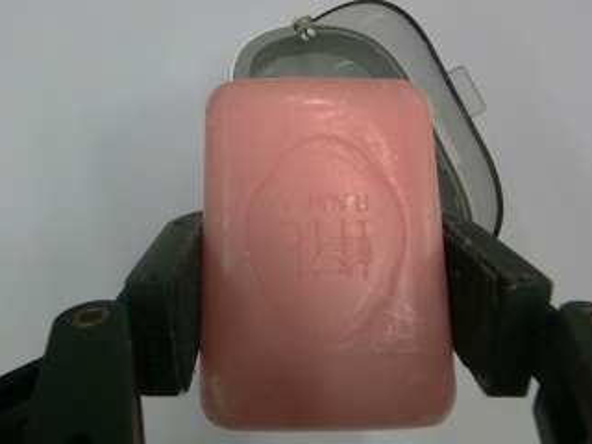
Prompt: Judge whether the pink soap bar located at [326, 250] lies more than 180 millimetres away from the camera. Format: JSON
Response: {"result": false}

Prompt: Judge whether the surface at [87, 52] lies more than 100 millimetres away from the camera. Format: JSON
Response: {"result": true}

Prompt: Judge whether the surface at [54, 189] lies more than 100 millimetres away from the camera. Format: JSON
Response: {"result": true}

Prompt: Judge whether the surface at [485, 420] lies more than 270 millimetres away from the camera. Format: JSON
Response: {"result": false}

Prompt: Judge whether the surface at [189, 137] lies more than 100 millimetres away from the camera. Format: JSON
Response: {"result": true}

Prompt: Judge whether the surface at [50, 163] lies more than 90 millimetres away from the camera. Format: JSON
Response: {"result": true}

